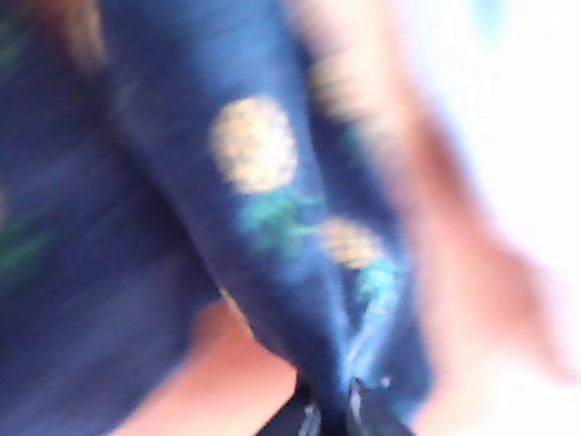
<question>Which of the two, pixel (418, 427) or pixel (162, 255), is further from the camera? Answer in a sentence.</question>
<answer>As for pixel (418, 427) and pixel (162, 255), the farther away is pixel (418, 427).</answer>
<question>From where the camera is, is pixel (118, 343) the more distant one compared to pixel (549, 3)?</question>
<answer>nope</answer>
<question>How far back from the lens is pixel (95, 420) (centimeters)? Answer in a sentence.</question>
<answer>The camera sees pixel (95, 420) at a depth of 15.6 centimeters.</answer>
<question>What depth does the camera see pixel (385, 5) at (centimeters)? Answer in a sentence.</question>
<answer>Looking through the camera, pixel (385, 5) is about 17.8 centimeters away.</answer>
<question>Please report the distance between the lens and pixel (102, 156). (in centimeters) Answer in a sentence.</question>
<answer>Along the camera's viewing axis, pixel (102, 156) is 14.6 centimeters out.</answer>
<question>Taking depth into account, what's the distance between pixel (418, 427) and pixel (118, 343) (centimeters)? Answer in a sentence.</question>
<answer>In the real scene, pixel (418, 427) and pixel (118, 343) are separated by 10.1 centimeters, point to point.</answer>
<question>Quick check: how far is pixel (95, 420) from pixel (549, 3) (centimeters)? Answer in a sentence.</question>
<answer>Between pixel (95, 420) and pixel (549, 3), the distance is 16.7 centimeters.</answer>
<question>What's the length of the vector from pixel (162, 255) to pixel (385, 5) (centimeters)? Answer in a sentence.</question>
<answer>The direct distance between pixel (162, 255) and pixel (385, 5) works out to 9.0 centimeters.</answer>
